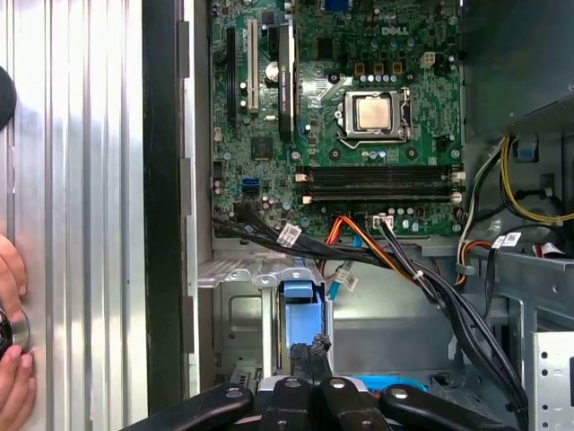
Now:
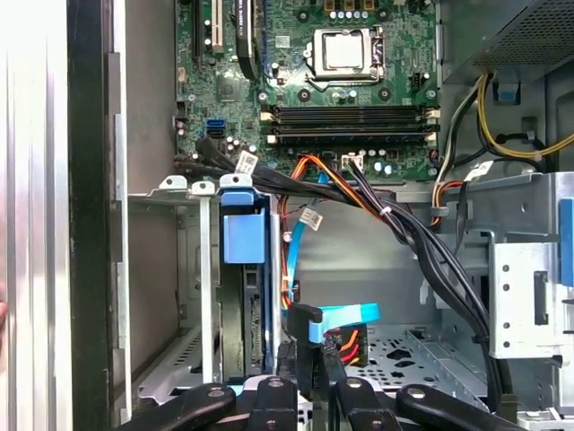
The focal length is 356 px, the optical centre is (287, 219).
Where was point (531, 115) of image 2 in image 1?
[548, 172]
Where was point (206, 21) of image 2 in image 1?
[242, 84]
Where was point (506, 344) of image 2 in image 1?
[544, 424]
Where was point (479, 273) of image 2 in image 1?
[500, 323]
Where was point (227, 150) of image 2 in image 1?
[262, 208]
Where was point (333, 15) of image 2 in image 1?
[363, 79]
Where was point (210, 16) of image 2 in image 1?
[245, 79]
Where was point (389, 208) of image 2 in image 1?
[421, 272]
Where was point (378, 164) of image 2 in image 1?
[405, 222]
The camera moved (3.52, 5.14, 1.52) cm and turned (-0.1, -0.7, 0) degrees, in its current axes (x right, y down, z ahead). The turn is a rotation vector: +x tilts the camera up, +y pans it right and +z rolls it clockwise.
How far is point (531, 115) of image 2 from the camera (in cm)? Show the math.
Same point in image 1: (548, 172)
Lens distortion: small
Without the rotation = (548, 172) rotated by (0.1, 0.7, 0) degrees = (555, 171)
Disparity in y = 171 - 115 = 56 px
Pixels from centre = 171 - 219 = -48 px
Depth = (focal length * move down - pixels from centre * move ahead) / disparity = (356 * 5.14 - (-48) * 1.52) / 56 = (1829.84 - (-72.96)) / 56 = 1902.8 / 56 = 34.0 cm
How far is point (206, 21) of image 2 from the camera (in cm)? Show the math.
Same point in image 1: (242, 84)
Lens distortion: small
Without the rotation = (242, 84) rotated by (0.1, 0.7, 0) degrees = (246, 83)
Disparity in y = 83 - 21 = 62 px
Pixels from centre = 83 - 219 = -136 px
Depth = (focal length * move down - pixels from centre * move ahead) / disparity = (356 * 5.14 - (-136) * 1.52) / 62 = (1829.84 - (-206.72)) / 62 = 2036.56 / 62 = 32.8 cm
